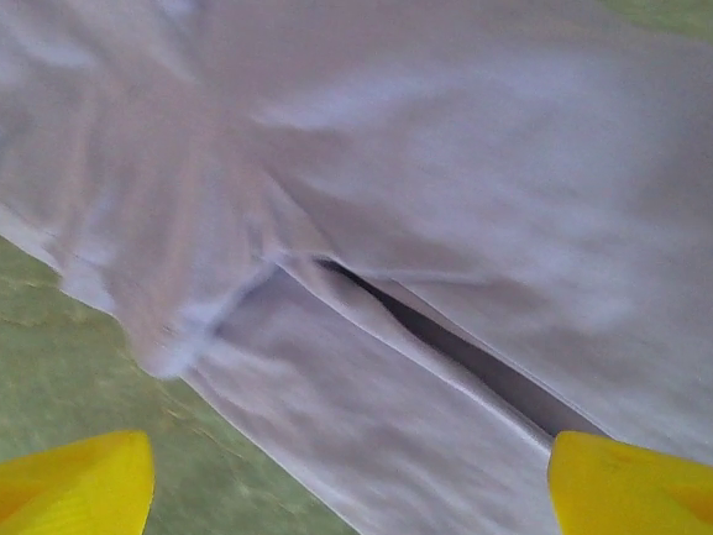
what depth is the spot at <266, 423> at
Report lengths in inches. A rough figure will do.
8 in
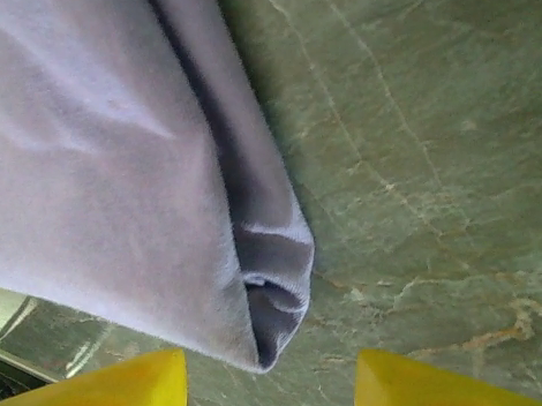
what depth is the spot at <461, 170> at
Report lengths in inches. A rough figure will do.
3 in
